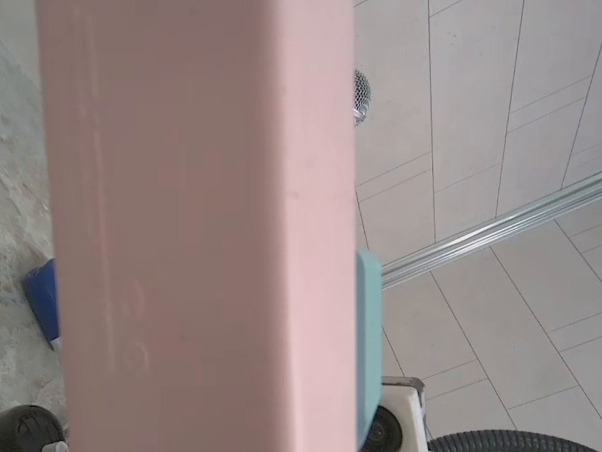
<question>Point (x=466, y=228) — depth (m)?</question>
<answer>1.033 m.</answer>
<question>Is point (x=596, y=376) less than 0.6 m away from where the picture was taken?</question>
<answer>No.</answer>
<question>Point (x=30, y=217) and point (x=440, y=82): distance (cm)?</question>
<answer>61.2 cm.</answer>
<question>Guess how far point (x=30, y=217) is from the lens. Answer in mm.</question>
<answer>378 mm.</answer>
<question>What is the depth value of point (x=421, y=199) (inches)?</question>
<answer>36.5 in.</answer>
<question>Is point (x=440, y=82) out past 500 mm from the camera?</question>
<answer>Yes.</answer>
